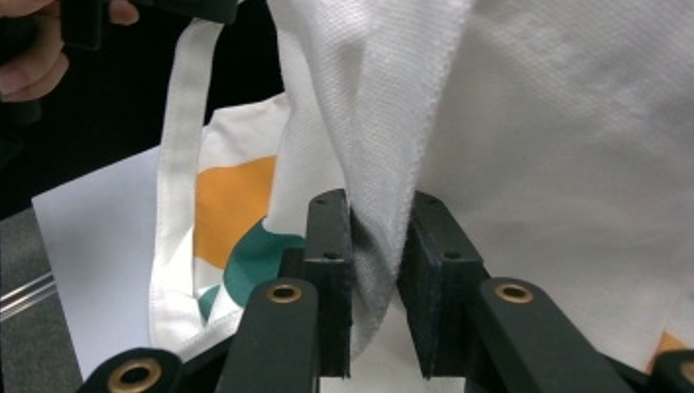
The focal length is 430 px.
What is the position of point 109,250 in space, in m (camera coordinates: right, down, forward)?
(-0.165, 0.038, 0.290)

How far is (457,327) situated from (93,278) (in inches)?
10.75

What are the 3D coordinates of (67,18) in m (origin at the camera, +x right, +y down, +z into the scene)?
(-0.138, -0.088, 0.207)

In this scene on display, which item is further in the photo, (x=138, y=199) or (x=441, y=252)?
(x=138, y=199)

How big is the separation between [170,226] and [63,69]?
11.2 centimetres

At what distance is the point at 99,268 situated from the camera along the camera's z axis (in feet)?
0.92

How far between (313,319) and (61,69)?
24.7cm

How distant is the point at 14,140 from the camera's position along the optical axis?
24.7cm

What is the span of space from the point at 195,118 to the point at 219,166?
7.1 cm

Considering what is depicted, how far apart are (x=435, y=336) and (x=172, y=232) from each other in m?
0.24

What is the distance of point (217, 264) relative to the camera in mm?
263

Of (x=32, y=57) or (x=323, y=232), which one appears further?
(x=32, y=57)

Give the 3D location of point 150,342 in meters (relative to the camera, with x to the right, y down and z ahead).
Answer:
(-0.110, 0.082, 0.235)

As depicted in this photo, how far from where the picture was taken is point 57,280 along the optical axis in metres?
0.28

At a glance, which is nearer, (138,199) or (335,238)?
(335,238)

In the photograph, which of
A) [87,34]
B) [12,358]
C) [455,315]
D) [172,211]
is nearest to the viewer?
[455,315]

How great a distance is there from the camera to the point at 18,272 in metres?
1.15

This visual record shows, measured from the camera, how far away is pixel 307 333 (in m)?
0.06

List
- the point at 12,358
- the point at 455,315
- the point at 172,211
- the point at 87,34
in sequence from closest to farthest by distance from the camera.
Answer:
1. the point at 455,315
2. the point at 87,34
3. the point at 172,211
4. the point at 12,358

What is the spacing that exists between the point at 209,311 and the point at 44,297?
114.5cm

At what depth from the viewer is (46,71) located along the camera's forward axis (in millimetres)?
222

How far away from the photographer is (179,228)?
0.938 ft

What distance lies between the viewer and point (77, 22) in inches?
8.19
